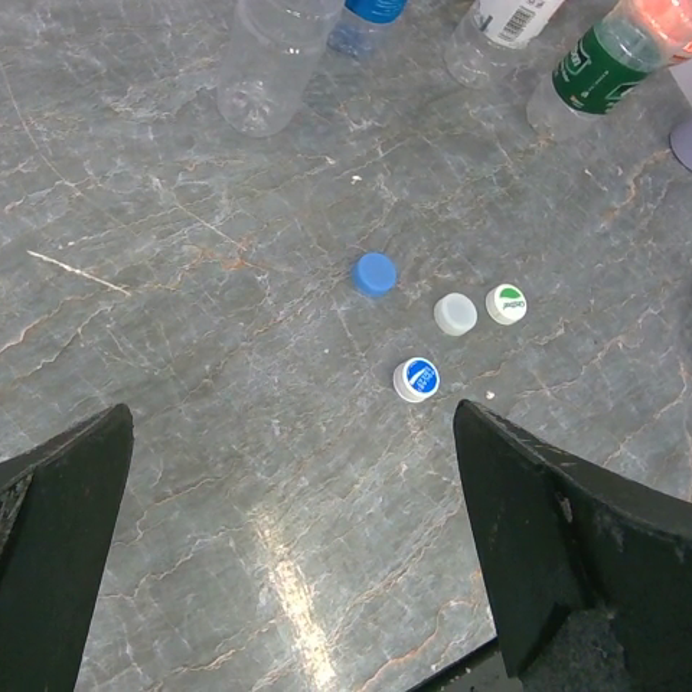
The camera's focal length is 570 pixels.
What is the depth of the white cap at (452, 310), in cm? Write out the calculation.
Actual span ≈ 3.2 cm
Endpoints: (441, 299), (470, 329)
Apparent span = √((470 - 441)² + (329 - 299)²) = 42 px
Distance from the camera = focal length · actual span / apparent span = 570 · 3.2 / 42 = 43.4 cm
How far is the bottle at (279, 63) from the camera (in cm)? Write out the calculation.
Actual span ≈ 5.8 cm
Endpoints: (227, 50), (311, 72)
Apparent span = √((311 - 227)² + (72 - 50)²) = 87 px
Distance from the camera = focal length · actual span / apparent span = 570 · 5.8 / 87 = 38.0 cm
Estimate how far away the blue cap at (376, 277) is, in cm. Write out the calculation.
Actual span ≈ 3.0 cm
Endpoints: (359, 260), (388, 288)
Apparent span = √((388 - 359)² + (288 - 260)²) = 40 px
Distance from the camera = focal length · actual span / apparent span = 570 · 3.0 / 40 = 42.8 cm
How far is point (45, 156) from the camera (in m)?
0.379
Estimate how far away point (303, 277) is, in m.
0.414
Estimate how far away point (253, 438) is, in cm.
36.2
